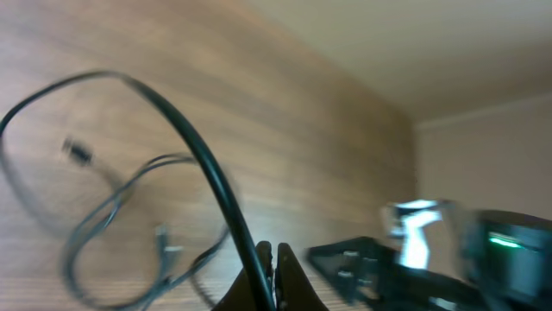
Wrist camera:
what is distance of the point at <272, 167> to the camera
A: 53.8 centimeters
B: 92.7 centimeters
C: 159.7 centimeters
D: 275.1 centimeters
A
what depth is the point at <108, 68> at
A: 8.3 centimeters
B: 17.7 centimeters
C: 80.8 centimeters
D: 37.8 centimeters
D
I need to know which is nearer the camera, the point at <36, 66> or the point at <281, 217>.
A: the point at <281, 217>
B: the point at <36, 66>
B
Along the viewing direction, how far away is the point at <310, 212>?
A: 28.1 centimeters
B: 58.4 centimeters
B
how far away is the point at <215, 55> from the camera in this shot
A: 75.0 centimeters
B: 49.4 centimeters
B
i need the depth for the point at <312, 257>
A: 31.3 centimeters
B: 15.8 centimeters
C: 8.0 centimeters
A
